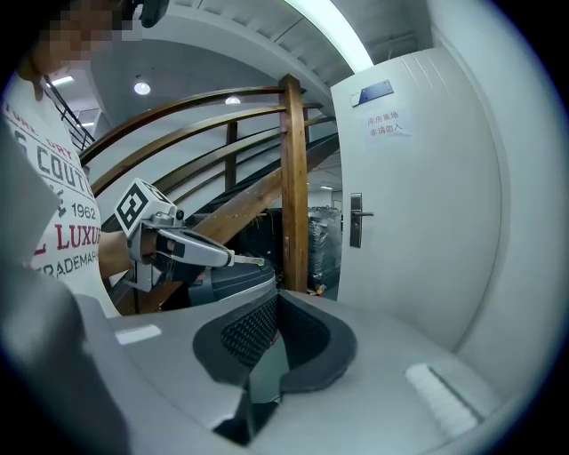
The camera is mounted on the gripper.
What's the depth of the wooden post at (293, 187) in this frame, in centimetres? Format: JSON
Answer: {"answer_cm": 99.0}
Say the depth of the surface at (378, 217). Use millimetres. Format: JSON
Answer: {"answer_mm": 681}
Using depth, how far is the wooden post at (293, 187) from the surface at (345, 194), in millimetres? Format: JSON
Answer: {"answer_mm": 375}
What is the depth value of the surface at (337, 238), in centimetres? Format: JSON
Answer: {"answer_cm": 168.4}
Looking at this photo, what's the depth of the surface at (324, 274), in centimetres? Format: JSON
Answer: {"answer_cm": 160.0}
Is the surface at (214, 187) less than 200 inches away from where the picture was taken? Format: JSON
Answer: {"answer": true}
